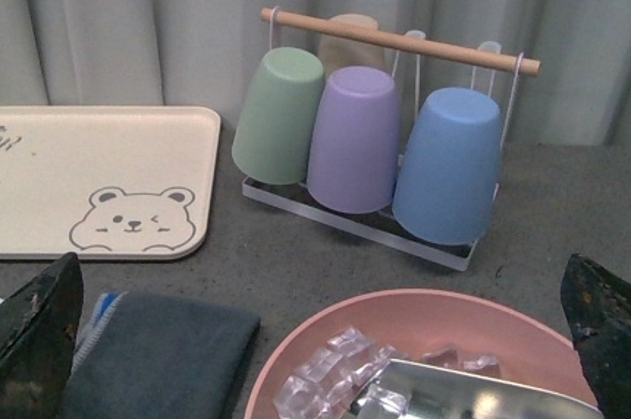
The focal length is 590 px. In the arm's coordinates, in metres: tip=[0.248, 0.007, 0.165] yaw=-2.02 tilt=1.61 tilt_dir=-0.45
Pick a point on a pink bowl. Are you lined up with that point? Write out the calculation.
Pink bowl: pixel (452, 321)
Where the gripper would land if it went straight down: below the image
Offset right in the image ≈ 0.101 m
Offset up in the image ≈ 0.178 m
Image right, in the arm's axes = (cos(yaw), sin(yaw)) = (cos(-2.02), sin(-2.02)) = (-0.434, -0.901)
Image up, in the arm's axes = (-sin(yaw), cos(yaw)) = (0.901, -0.434)
Move = offset right × image right + offset up × image up = 0.101 × (-0.434, -0.901) + 0.178 × (0.901, -0.434) = (0.117, -0.168) m
Goal = tip + move = (0.248, 0.007) + (0.117, -0.168) = (0.365, -0.161) m
Length of the move = √(0.117² + (-0.168)²) = 0.205 m
Lined up (within 0.02 m)? 0.205 ≥ 0.02, so no
